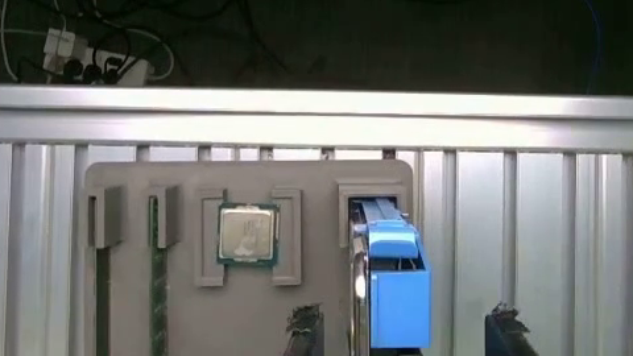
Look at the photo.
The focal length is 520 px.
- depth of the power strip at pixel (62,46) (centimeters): 111.1
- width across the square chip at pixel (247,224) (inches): 1.3
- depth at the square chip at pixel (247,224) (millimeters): 312
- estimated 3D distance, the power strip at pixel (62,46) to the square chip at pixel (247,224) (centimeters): 100.6
